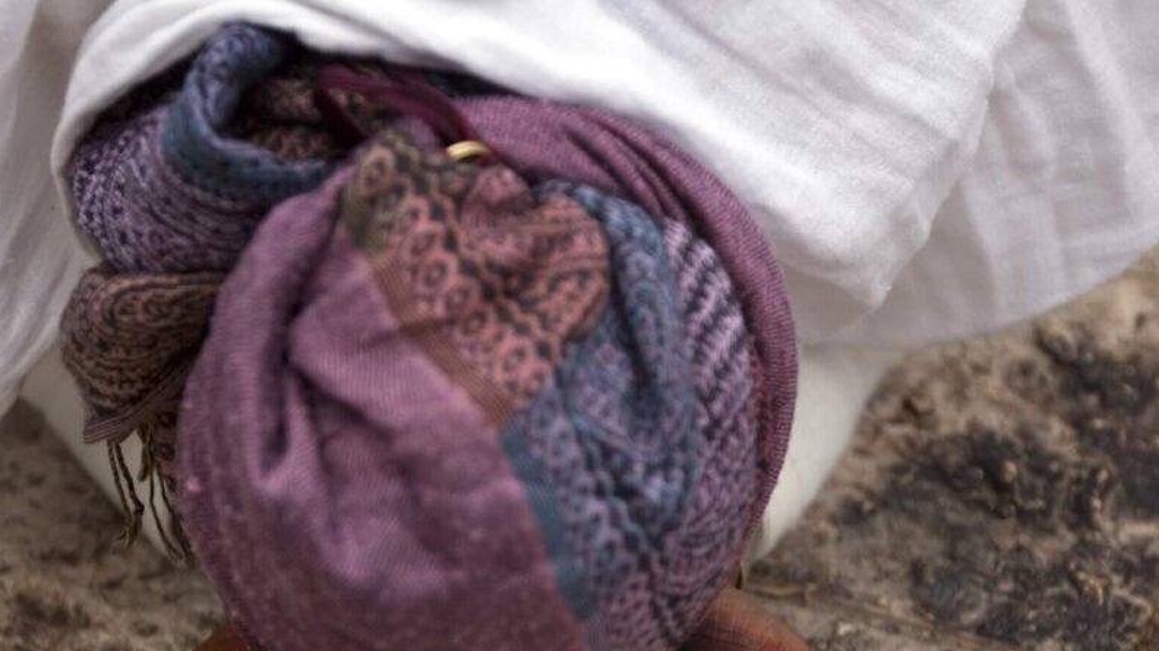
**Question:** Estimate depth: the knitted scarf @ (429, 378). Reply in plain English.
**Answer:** Its depth is about 28.7 inches.

